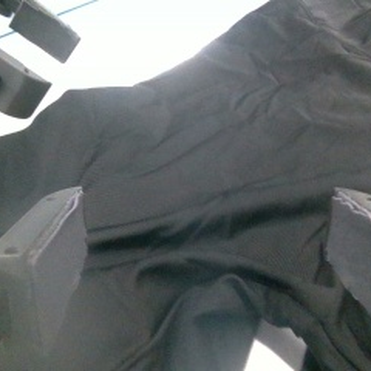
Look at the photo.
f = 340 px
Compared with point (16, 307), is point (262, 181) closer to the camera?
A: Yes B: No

B

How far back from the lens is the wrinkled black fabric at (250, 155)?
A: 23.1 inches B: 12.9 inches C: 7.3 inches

C

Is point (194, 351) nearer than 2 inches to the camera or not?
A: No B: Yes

A

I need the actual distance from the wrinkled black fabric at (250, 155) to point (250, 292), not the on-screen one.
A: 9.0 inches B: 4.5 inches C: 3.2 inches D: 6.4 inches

C

